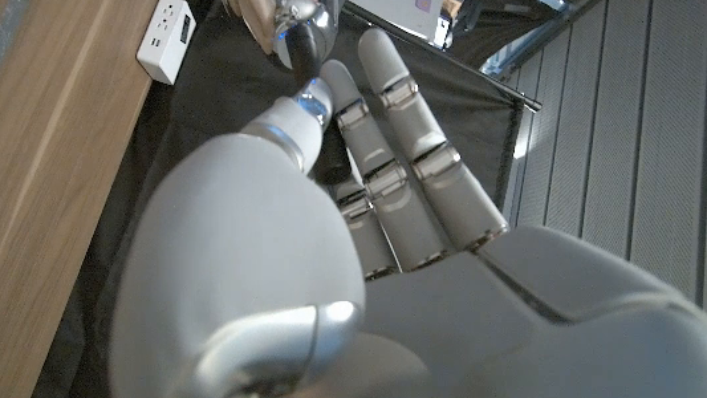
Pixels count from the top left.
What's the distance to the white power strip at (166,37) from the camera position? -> 22.0 in
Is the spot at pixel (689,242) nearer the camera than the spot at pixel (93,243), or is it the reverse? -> The spot at pixel (93,243)
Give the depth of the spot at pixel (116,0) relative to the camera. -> 18.2 in
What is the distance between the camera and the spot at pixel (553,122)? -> 63.0 in
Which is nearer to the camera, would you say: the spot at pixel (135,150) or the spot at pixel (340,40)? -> The spot at pixel (135,150)
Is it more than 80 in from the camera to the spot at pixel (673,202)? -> No
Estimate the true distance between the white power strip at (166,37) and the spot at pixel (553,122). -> 68.7 in
